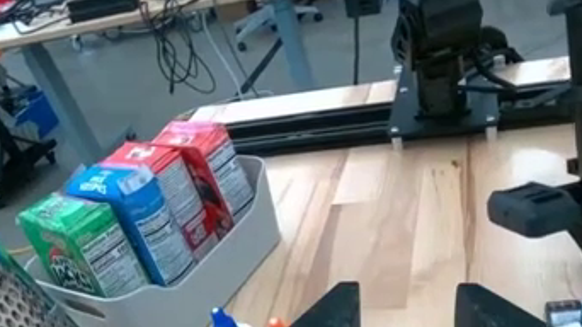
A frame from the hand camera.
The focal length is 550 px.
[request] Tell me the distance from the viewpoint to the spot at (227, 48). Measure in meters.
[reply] approximately 3.715 m
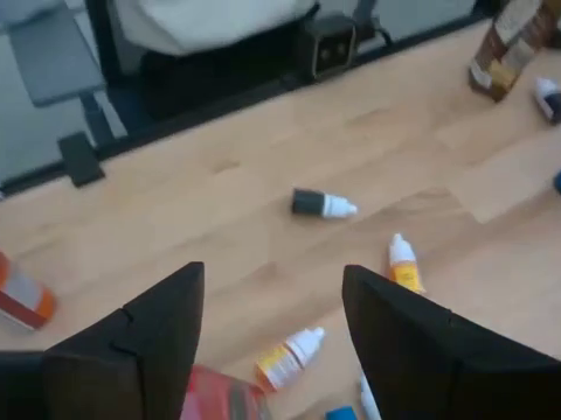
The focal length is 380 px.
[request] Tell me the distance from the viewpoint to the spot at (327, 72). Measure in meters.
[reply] approximately 0.375 m
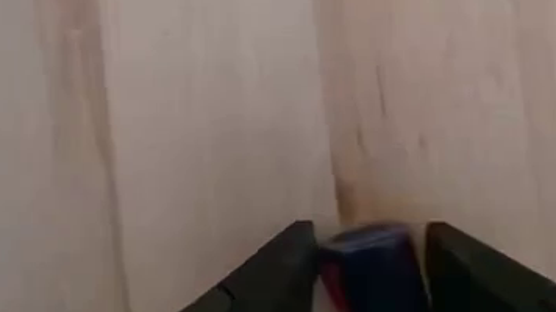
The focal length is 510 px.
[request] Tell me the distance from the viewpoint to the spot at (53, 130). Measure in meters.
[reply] approximately 0.107 m
